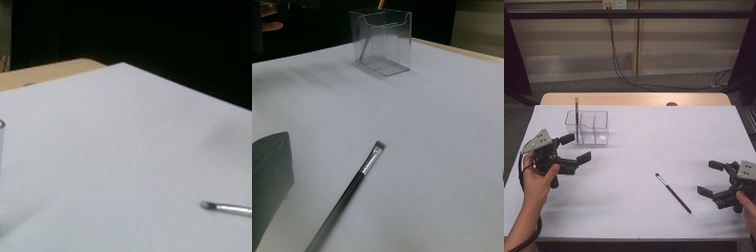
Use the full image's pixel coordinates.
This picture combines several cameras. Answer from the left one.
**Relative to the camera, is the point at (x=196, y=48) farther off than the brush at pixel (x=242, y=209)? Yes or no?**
Yes

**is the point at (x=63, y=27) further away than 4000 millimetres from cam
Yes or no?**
No

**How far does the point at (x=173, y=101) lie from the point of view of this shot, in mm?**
Roughly 570 millimetres

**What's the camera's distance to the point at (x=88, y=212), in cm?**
Roughly 27.2 centimetres

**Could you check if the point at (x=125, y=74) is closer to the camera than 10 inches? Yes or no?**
No

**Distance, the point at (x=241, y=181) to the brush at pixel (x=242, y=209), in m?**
Roughly 0.059 metres

